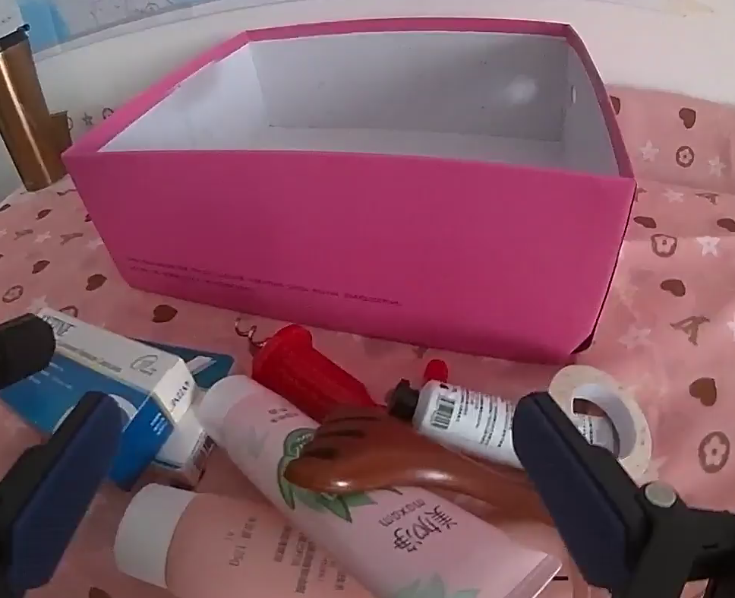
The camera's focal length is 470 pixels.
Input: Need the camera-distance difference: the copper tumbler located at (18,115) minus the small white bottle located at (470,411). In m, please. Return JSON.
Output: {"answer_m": 0.215}
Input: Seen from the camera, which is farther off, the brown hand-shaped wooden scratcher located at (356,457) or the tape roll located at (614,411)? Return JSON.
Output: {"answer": "tape roll"}
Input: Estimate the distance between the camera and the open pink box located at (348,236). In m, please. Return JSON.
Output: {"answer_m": 0.197}
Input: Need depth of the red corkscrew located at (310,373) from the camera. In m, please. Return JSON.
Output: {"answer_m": 0.202}
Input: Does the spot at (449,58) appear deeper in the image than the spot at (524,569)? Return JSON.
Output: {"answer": true}
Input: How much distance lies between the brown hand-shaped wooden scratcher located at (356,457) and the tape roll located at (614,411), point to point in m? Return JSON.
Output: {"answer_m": 0.124}
